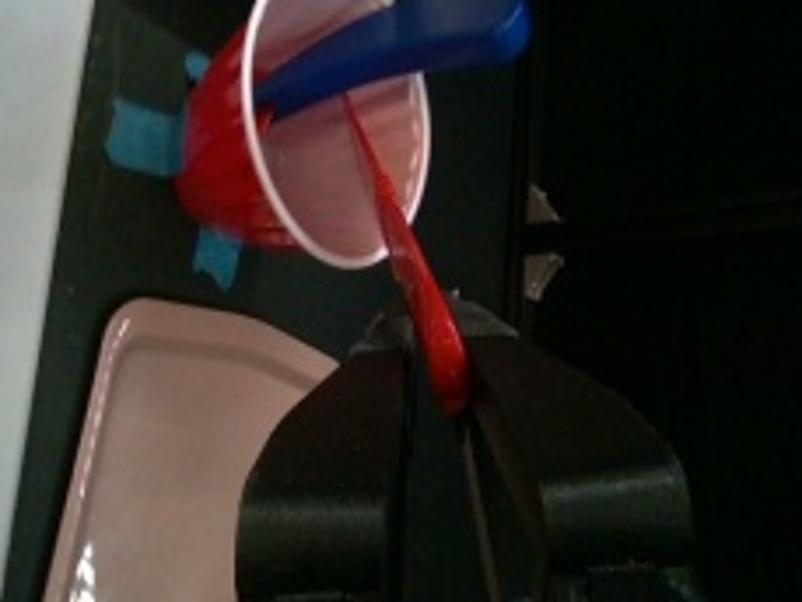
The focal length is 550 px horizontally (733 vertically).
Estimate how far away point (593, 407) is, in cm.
8.5
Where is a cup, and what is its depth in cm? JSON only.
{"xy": [295, 183], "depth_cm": 28.4}
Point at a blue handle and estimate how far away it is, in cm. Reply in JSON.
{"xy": [474, 22], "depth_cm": 22.2}
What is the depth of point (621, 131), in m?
0.44
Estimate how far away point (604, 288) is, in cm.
43.2
